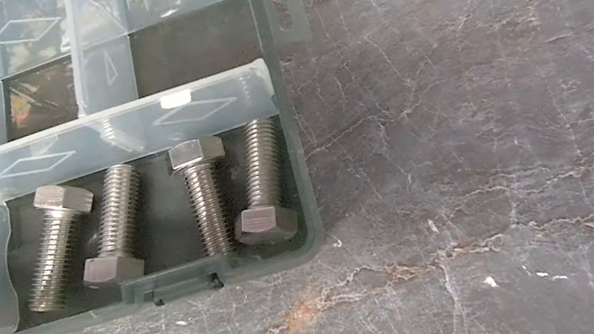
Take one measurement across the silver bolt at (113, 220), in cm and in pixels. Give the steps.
Physical size ≈ 5.0 cm
Endpoints: (113, 165), (113, 283)
Size in pixels = 283 - 165 = 118 px
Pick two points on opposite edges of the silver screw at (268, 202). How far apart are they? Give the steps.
Physical size ≈ 4.9 cm
Endpoints: (264, 244), (276, 127)
Size in pixels = √((276 - 264)² + (244 - 127)²) = 118 px
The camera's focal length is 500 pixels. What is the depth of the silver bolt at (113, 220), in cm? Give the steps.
Depth = focal length × physical size / size in pixels = 500 × 5.0 / 118 = 21.2 cm
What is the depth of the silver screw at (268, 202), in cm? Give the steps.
Depth = focal length × physical size / size in pixels = 500 × 4.9 / 118 = 20.8 cm
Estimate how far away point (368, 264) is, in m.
0.21
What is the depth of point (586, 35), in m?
0.22
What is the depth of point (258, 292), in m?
0.22
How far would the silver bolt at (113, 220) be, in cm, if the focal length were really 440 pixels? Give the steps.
Depth = focal length × physical size / size in pixels = 440 × 5.0 / 118 = 18.6 cm
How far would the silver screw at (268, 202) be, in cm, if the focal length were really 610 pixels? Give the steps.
Depth = focal length × physical size / size in pixels = 610 × 4.9 / 118 = 25.3 cm
